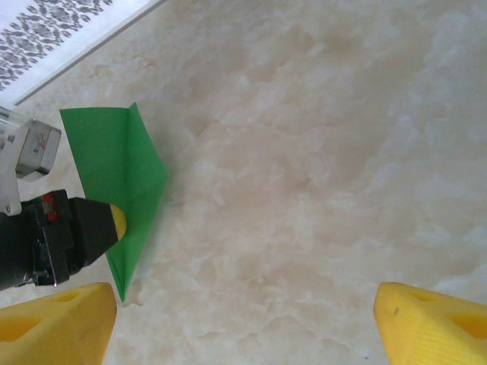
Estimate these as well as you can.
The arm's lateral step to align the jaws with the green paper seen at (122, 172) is 13.0 cm to the left.
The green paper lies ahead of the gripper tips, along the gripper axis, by 22.8 cm.
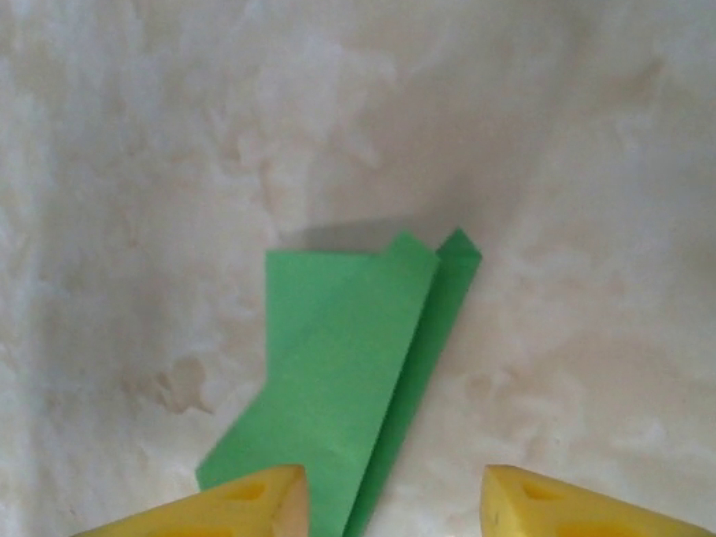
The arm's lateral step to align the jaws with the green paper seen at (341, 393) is 1.7 cm to the left.
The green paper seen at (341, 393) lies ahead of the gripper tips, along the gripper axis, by 7.8 cm.
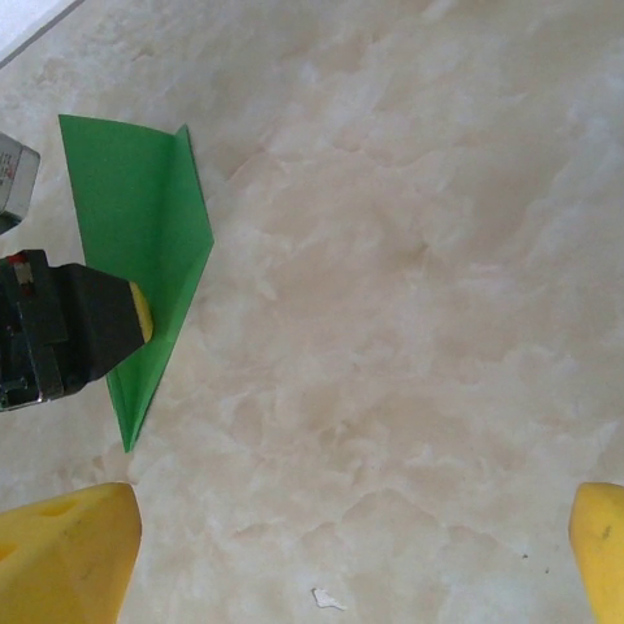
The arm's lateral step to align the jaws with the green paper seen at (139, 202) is 13.5 cm to the left.
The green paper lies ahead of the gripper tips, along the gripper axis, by 25.6 cm.
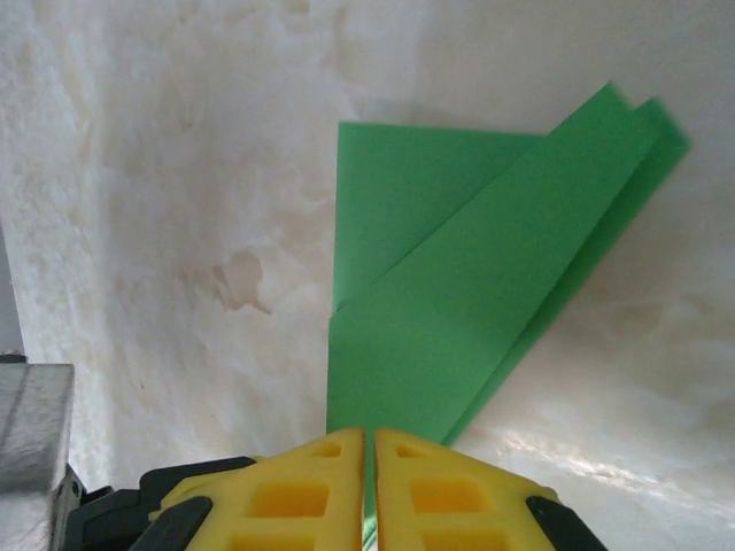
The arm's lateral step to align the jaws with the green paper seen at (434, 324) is 1.8 cm to the right.
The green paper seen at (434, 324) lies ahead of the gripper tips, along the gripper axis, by 3.9 cm.
